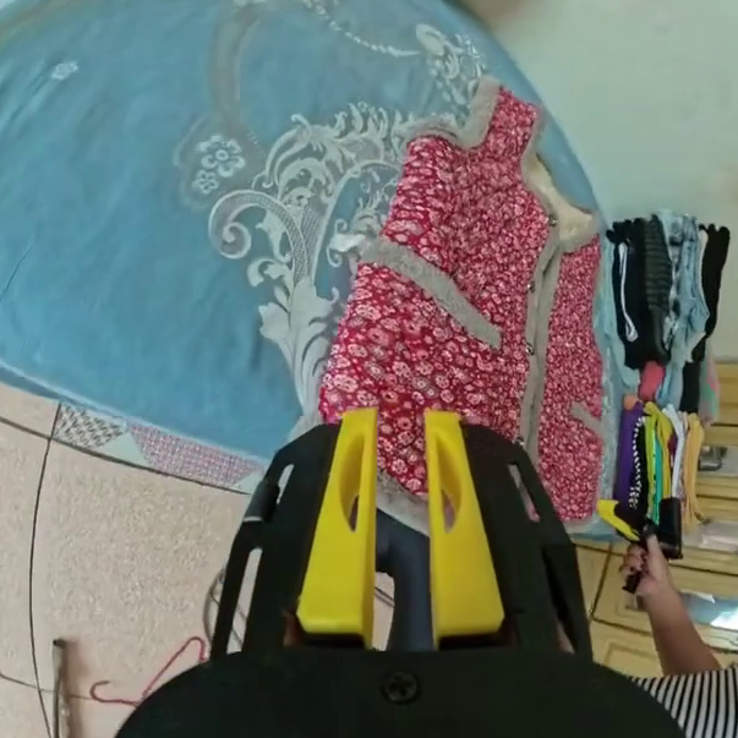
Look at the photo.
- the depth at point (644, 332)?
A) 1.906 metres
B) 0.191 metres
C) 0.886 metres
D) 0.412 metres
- C
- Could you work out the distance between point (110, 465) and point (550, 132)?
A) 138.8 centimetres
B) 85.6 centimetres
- A
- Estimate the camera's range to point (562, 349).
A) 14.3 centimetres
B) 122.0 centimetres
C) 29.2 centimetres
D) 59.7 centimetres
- D
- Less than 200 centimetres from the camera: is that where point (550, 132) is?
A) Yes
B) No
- A
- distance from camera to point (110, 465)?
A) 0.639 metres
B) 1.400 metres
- A
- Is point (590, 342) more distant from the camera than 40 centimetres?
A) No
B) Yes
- B
